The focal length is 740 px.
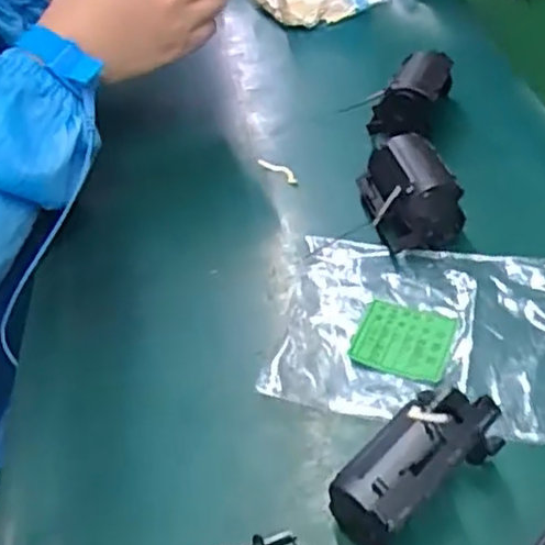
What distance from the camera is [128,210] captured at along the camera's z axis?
0.519 m

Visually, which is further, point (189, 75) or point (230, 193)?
point (189, 75)

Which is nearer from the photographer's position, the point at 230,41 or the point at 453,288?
the point at 453,288

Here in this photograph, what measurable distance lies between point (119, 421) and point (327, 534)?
0.407 feet

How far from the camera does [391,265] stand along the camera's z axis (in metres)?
0.433

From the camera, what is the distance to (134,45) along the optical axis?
1.614 ft

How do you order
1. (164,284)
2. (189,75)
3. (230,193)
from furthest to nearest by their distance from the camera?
(189,75) > (230,193) > (164,284)

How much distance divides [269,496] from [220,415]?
0.054 metres

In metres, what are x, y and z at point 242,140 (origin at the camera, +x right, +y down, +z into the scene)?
(-0.022, -0.098, 0.545)

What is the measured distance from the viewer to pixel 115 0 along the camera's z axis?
1.544ft

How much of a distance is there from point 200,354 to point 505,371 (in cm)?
16.3

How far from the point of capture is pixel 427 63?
51.2 cm

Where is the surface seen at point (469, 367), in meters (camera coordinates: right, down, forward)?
(0.099, 0.047, 0.371)

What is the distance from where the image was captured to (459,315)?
39.6cm

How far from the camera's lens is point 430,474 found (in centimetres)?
29.1

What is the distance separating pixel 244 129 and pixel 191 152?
4.3 cm

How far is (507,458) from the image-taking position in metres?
0.338

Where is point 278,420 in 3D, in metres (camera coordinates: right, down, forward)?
(0.004, 0.071, 0.370)

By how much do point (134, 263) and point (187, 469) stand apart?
0.526 feet

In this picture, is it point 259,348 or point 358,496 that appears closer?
point 358,496

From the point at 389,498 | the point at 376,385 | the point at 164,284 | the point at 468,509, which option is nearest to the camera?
the point at 389,498

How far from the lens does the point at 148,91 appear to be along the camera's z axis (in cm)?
61.4

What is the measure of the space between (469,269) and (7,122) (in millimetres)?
283
